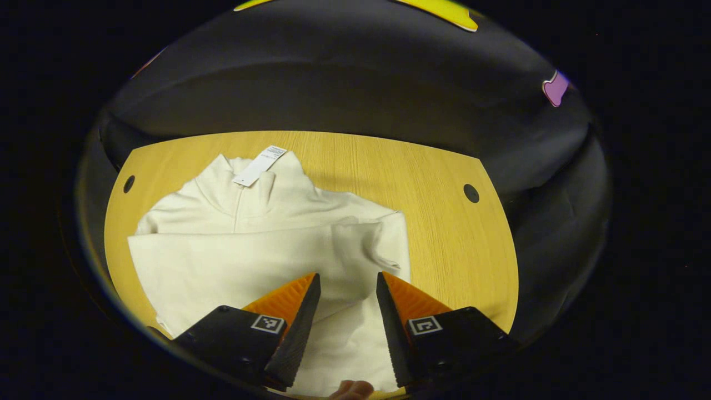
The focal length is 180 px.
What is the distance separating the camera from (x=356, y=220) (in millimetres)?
251

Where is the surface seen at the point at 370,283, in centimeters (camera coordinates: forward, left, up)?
(20.7, -2.1, -11.6)

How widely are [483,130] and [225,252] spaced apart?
50.6 centimetres

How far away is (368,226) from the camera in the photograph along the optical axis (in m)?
0.246

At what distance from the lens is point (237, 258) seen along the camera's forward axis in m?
0.173

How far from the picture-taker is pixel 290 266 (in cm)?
18.7

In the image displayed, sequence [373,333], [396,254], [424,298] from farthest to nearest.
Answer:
[396,254] > [373,333] > [424,298]

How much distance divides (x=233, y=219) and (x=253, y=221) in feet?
0.098

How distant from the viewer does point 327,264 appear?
0.203 meters

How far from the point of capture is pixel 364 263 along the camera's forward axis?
0.220 meters

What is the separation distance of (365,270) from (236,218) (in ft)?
0.615

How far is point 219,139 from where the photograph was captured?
10.20 inches

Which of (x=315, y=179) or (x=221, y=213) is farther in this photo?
(x=315, y=179)

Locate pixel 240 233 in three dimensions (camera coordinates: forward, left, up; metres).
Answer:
(0.196, 0.149, -0.043)

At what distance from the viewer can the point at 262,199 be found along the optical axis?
0.224 metres

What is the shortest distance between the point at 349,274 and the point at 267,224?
0.411 ft

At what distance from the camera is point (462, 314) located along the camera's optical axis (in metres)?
0.064

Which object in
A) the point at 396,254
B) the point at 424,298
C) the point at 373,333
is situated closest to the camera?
the point at 424,298

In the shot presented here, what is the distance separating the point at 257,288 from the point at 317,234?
110 millimetres

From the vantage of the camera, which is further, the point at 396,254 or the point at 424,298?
the point at 396,254

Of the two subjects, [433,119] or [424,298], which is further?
[433,119]

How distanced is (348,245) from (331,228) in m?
0.035

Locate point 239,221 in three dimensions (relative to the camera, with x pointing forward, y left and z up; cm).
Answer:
(19.8, 15.1, -2.7)
